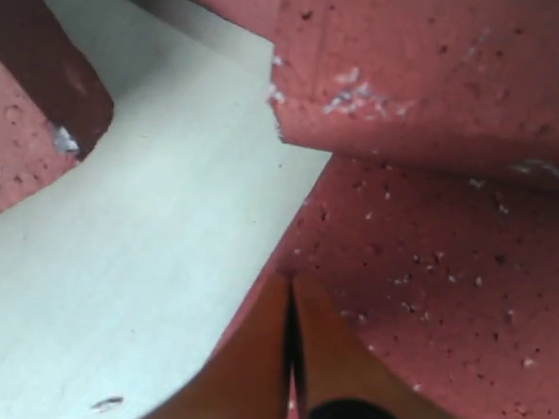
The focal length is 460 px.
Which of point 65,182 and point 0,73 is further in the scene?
point 65,182

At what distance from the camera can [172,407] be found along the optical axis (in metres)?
0.07

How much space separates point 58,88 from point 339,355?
0.11m

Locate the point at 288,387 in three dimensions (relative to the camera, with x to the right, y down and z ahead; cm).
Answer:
(0.2, 3.7, 10.0)

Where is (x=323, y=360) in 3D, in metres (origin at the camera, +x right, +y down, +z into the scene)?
(0.007, 0.025, 0.078)

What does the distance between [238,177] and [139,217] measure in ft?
0.13

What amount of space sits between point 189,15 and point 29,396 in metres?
0.16

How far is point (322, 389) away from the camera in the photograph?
0.07 metres

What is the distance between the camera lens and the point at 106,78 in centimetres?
18.2

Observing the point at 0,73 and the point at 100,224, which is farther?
the point at 100,224

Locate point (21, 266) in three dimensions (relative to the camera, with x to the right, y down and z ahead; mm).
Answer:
(-98, 22, 180)

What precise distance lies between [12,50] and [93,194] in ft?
0.23

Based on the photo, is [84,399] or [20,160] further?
[84,399]

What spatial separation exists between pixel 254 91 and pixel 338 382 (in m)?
0.13

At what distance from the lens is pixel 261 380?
7.2cm

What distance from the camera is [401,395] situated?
6.7 cm

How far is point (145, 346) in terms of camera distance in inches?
6.97

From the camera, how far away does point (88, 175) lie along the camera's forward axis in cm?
18.0

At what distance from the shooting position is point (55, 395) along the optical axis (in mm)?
177

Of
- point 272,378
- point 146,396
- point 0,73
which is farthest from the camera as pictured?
point 146,396

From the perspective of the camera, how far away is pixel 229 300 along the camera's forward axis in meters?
0.18

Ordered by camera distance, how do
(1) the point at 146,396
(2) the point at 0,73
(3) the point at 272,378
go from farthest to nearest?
(1) the point at 146,396, (2) the point at 0,73, (3) the point at 272,378

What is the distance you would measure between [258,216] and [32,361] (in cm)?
9.9
